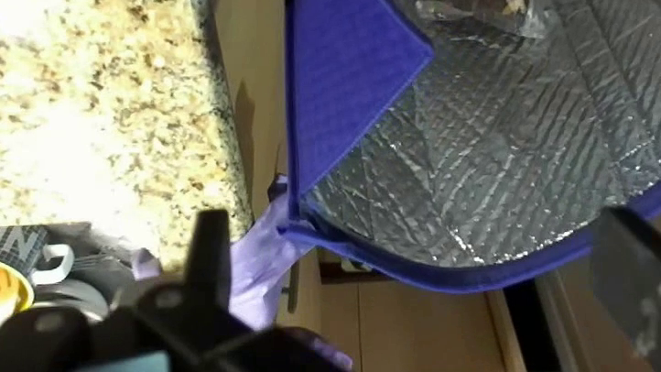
> Tell me how far it is between the surface at (x=117, y=99) and the surface at (x=228, y=108). [cm] Round it. Don't use digits.
nine centimetres
> From where the camera stands, is the surface at (x=496, y=271) or the surface at (x=117, y=99) closer?
the surface at (x=496, y=271)
> The surface at (x=401, y=359) or the surface at (x=130, y=71), which one's closer?
the surface at (x=130, y=71)
> whats closer to the camera the surface at (x=197, y=253) or the surface at (x=228, y=108)
the surface at (x=197, y=253)
> More than 5 centimetres between the camera and the surface at (x=205, y=351)?
yes
